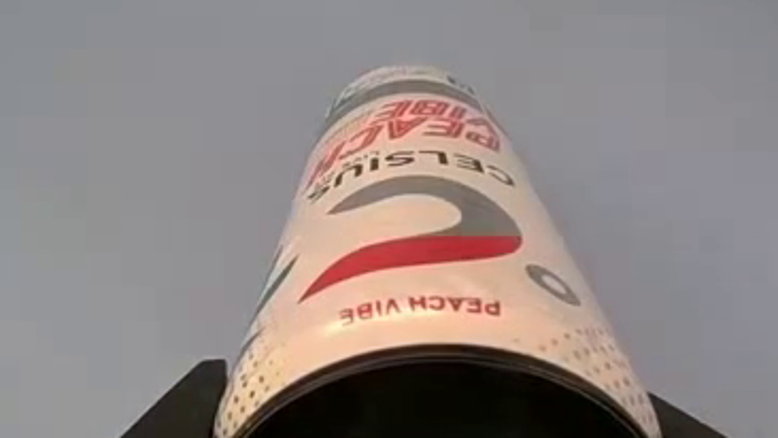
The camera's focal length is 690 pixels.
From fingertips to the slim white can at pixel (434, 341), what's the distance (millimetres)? Roughly 43mm.
